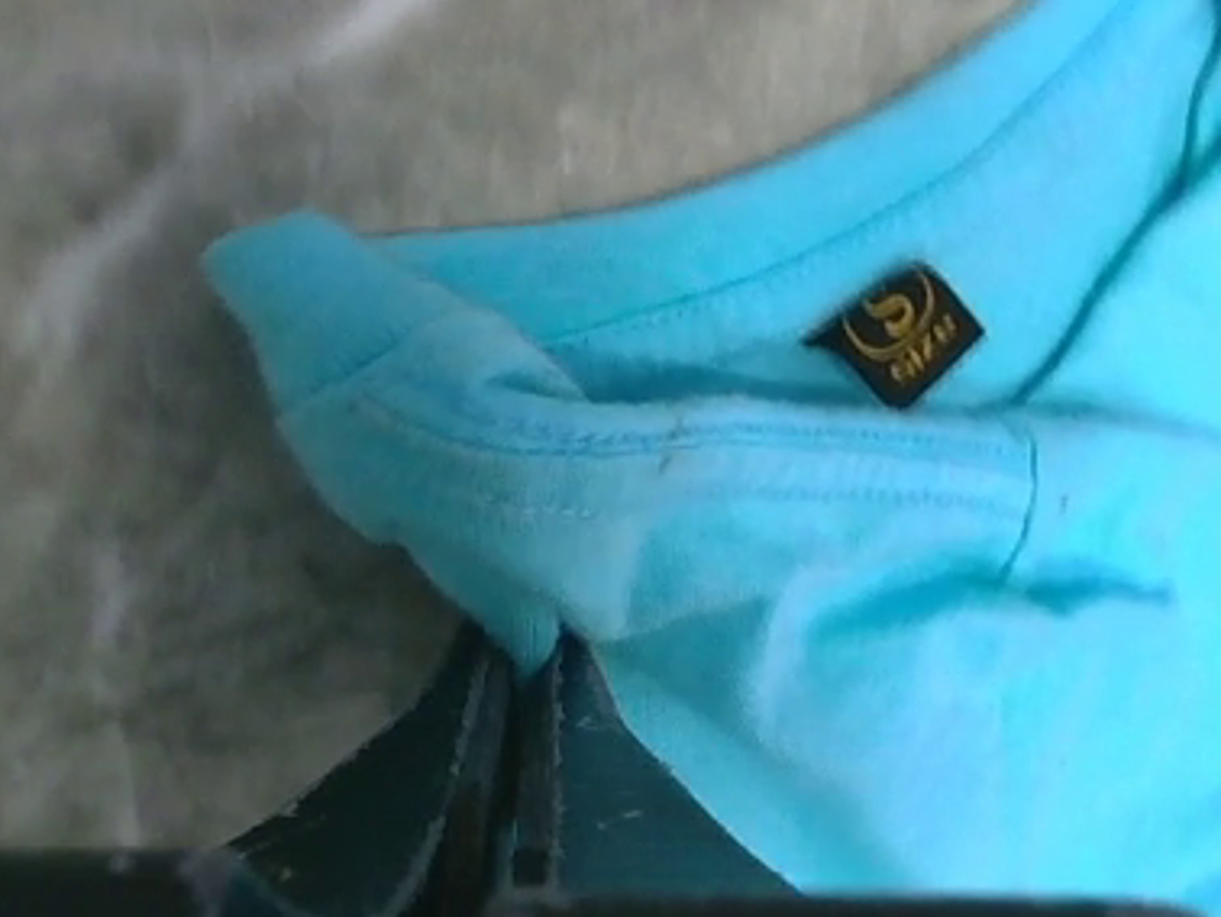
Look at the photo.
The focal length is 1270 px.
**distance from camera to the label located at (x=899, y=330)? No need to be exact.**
The depth is 17cm.

